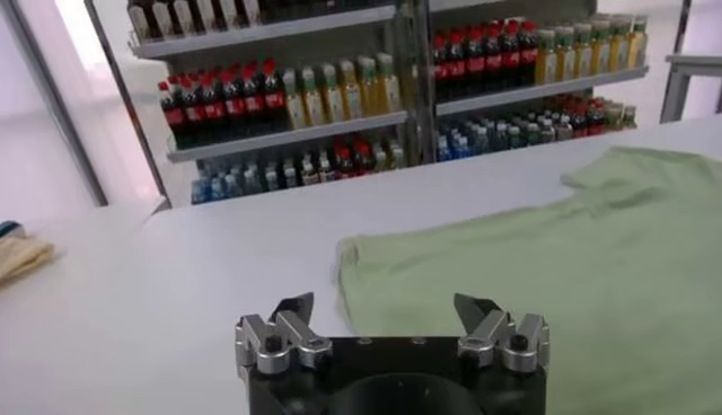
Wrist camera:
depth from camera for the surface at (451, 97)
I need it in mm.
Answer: Roughly 1408 millimeters from the viewpoint.
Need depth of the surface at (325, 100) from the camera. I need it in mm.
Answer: The depth is 1362 millimeters.
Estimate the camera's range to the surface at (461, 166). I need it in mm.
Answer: Estimated at 615 millimeters.
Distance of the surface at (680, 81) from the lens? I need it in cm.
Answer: Somewhere near 130.0 centimeters.
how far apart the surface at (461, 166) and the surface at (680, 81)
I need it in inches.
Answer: Approximately 48.9 inches.
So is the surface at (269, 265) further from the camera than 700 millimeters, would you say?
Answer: no
